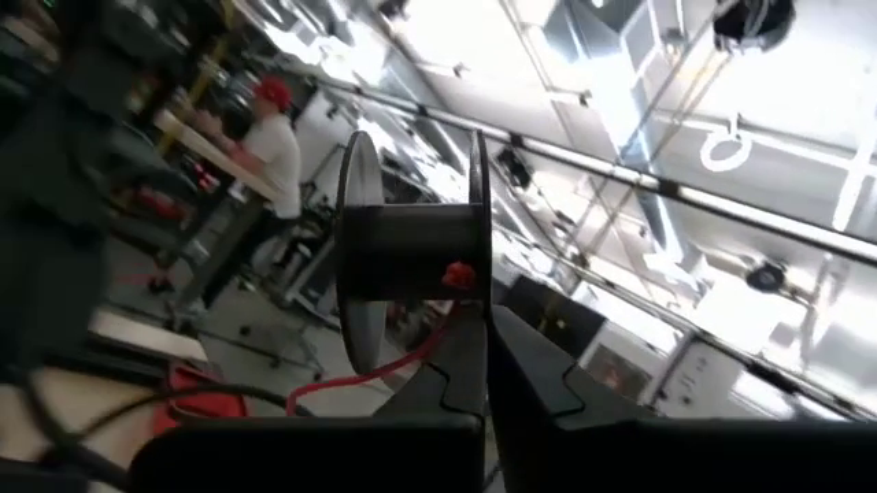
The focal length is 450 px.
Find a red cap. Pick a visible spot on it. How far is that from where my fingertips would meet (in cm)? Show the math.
Where the fingertips would meet: pixel (485, 323), depth: about 10.9 cm
Red cap: pixel (272, 89), depth: about 264.2 cm
Forward = object depth - fingertip depth = 264.2 - 10.9 = 253.3 cm
Right of the fingertips: about -103.2 cm
Down from the fingertips: about -97.0 cm
Total distance = sqrt(forward^2 + right^2 + down^2) = sqrt(253.3^2 + (-103.2)^2 + (-97.0)^2) = 290.2 cm
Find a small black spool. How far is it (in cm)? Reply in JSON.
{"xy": [400, 241], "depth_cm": 12.2}
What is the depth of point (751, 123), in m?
2.60
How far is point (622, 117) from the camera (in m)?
3.04
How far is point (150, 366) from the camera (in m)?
0.62
